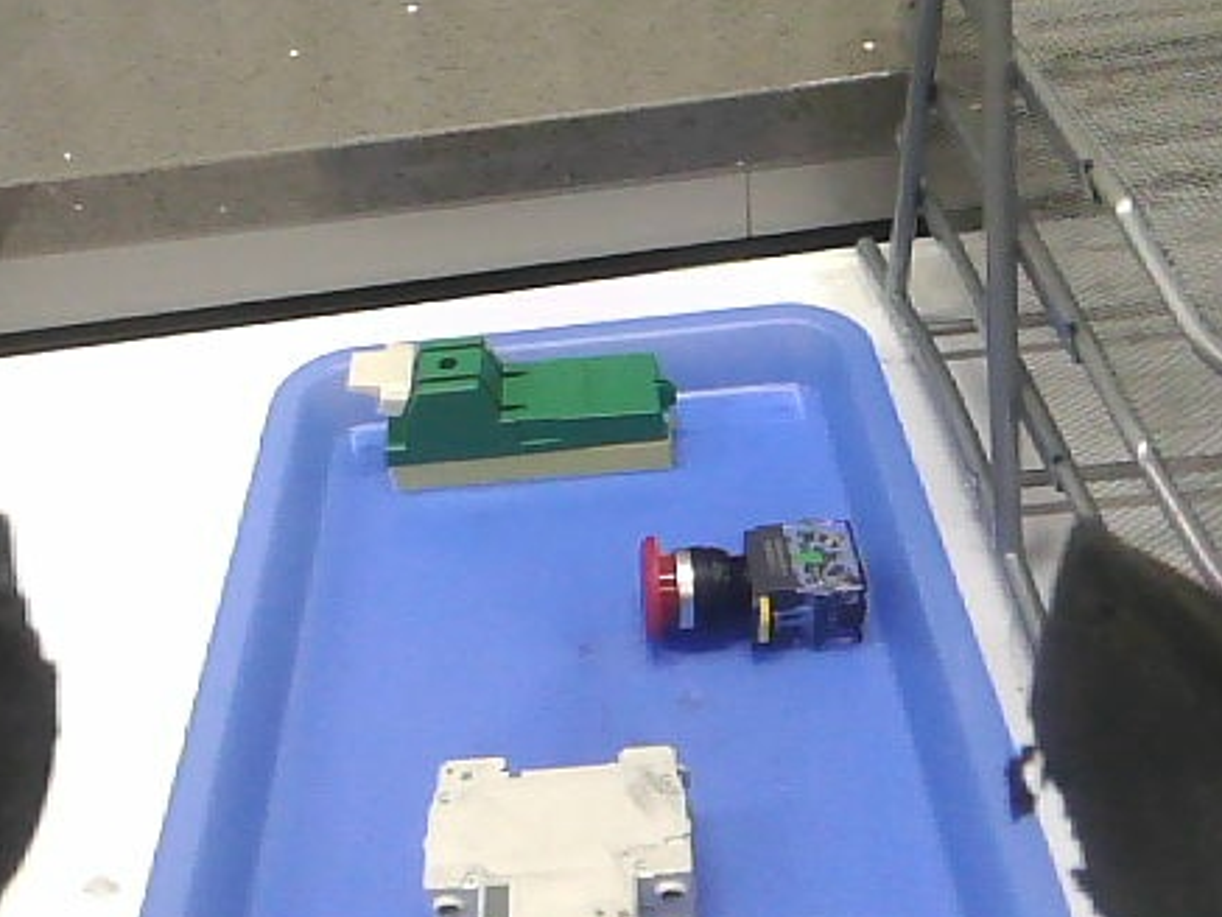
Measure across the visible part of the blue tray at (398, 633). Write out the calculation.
Actual size: about 25.5 cm
Opposite edges: (205, 676), (985, 676)
Size in the image = 985 - 205 = 780 px
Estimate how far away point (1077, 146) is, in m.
0.384
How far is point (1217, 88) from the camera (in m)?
0.465
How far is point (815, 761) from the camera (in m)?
0.443
